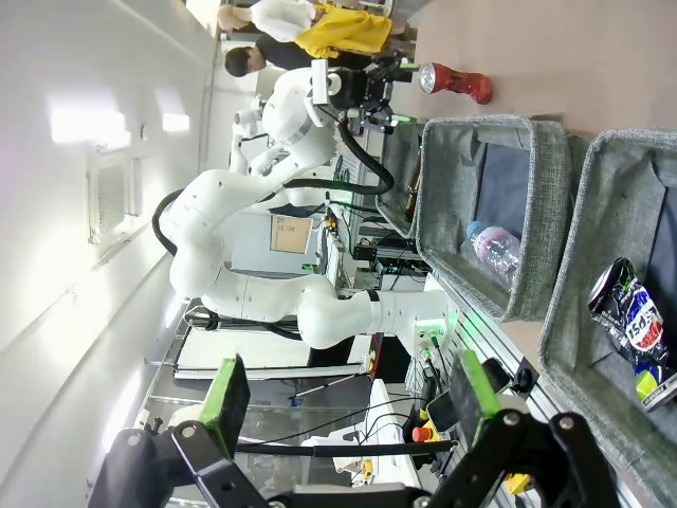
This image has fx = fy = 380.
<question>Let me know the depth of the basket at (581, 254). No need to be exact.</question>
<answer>Looks like 29 cm.</answer>
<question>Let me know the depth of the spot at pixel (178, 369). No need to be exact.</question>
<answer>Looks like 343 cm.</answer>
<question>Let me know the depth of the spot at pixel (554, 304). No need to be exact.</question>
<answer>Looks like 30 cm.</answer>
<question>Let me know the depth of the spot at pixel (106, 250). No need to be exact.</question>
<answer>Looks like 267 cm.</answer>
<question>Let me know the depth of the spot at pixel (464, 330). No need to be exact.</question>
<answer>Looks like 88 cm.</answer>
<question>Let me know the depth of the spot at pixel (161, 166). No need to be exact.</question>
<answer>Looks like 375 cm.</answer>
